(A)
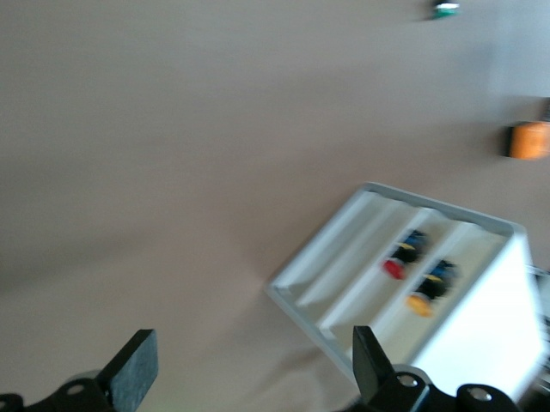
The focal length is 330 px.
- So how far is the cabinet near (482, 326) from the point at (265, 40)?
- 50.2 centimetres.
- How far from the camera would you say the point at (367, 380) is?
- 12.4 centimetres.
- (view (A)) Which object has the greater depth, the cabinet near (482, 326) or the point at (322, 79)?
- The point at (322, 79).
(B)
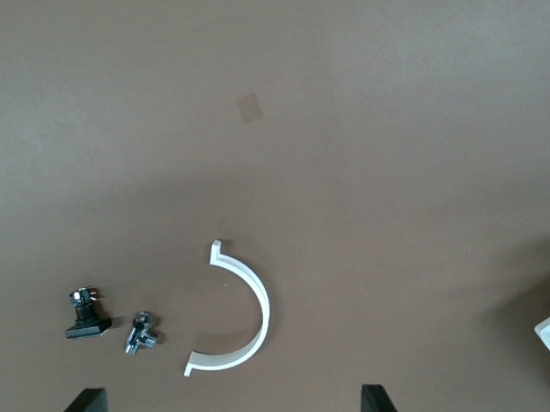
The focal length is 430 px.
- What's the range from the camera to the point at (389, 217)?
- 52.5 centimetres.
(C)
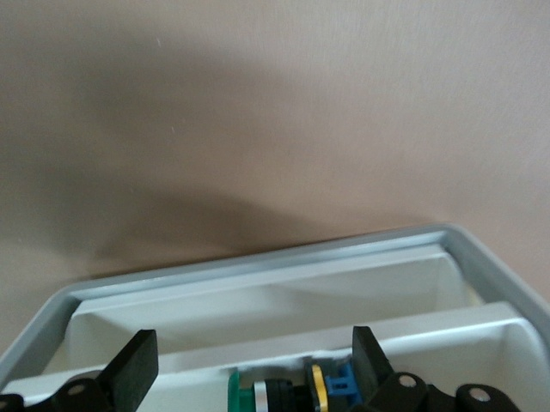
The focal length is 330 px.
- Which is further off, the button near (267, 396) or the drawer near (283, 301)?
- The drawer.
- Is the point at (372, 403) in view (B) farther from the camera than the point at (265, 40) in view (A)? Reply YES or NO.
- NO.
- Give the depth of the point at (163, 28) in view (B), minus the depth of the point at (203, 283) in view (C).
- 26.8 centimetres.
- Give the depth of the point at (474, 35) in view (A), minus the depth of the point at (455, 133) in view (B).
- 17.8 centimetres.
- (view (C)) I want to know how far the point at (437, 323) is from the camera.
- 15.4 centimetres.
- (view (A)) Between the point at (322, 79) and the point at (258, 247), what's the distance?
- 30.1 centimetres.
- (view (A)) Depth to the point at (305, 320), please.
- 51.9 centimetres.
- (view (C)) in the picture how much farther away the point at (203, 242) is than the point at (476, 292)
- 4.4 centimetres.
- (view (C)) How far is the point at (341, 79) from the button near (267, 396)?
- 16.2 centimetres.
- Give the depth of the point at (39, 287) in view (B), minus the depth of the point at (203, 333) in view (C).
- 34.1 centimetres.
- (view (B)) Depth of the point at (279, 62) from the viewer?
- 49.2 centimetres.
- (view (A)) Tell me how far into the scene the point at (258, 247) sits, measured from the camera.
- 58.5 centimetres.
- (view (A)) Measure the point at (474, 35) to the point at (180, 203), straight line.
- 67.5 centimetres.
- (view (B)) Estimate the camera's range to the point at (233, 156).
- 51.8 centimetres.
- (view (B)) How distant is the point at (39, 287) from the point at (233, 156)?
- 32.5 centimetres.
